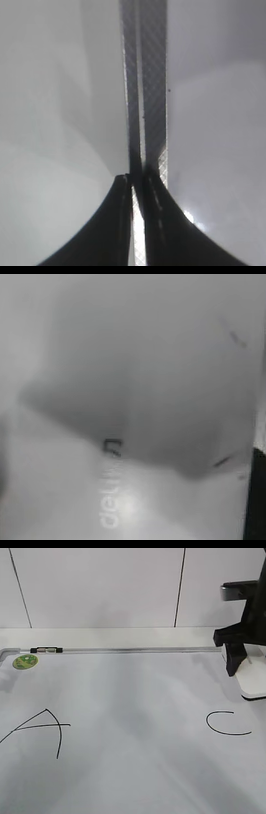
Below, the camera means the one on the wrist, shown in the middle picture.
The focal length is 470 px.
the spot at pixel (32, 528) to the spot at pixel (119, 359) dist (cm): 5
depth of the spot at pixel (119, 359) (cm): 9
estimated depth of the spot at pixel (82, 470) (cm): 10
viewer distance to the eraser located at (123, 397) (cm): 9
